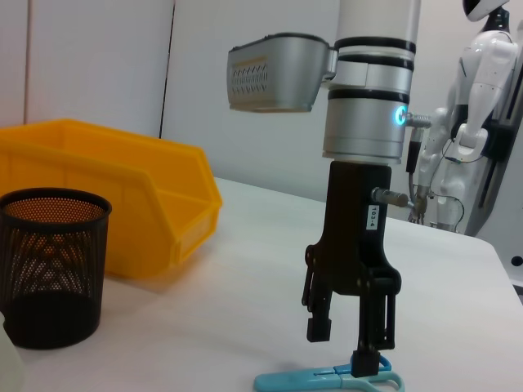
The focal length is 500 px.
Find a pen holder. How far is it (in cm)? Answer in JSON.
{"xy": [53, 261], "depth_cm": 36.5}
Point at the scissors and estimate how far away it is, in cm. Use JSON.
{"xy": [327, 380], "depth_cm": 39.1}
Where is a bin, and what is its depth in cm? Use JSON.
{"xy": [123, 189], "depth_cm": 46.7}
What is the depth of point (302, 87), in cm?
30.9
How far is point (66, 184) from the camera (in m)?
0.482
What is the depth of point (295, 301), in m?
0.519
